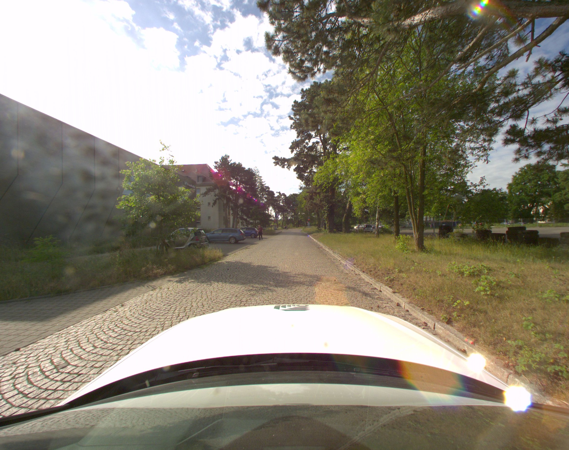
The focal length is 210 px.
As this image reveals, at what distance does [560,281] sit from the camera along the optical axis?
4.26 metres

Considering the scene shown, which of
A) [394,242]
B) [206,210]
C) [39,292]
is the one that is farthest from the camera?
[206,210]

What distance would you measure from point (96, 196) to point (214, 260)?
18.1 meters

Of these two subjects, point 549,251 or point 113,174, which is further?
point 113,174

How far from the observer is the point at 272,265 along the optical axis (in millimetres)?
8454

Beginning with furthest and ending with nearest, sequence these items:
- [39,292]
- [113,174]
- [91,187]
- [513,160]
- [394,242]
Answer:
[113,174], [91,187], [394,242], [513,160], [39,292]

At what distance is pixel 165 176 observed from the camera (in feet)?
32.1

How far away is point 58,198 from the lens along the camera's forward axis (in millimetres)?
16993

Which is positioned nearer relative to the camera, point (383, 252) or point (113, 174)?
point (383, 252)

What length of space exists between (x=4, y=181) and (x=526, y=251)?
2825 cm

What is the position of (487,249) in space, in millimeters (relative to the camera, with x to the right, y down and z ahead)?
(8099, 1013, 8642)

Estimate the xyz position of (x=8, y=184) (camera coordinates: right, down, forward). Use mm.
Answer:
(-18460, -2552, 14031)

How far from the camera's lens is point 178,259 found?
28.1ft

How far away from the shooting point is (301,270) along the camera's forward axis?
7.28 meters

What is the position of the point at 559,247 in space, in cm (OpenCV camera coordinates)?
(952, 84, 749)

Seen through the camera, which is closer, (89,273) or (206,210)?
(89,273)

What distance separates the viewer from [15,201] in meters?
14.4

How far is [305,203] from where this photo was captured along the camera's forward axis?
1373 inches

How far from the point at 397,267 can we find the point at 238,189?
45634mm

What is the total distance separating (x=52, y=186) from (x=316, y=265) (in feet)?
71.1

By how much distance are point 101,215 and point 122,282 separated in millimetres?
20230

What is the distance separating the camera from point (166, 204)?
9.65 meters

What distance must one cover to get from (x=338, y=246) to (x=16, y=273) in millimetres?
13106
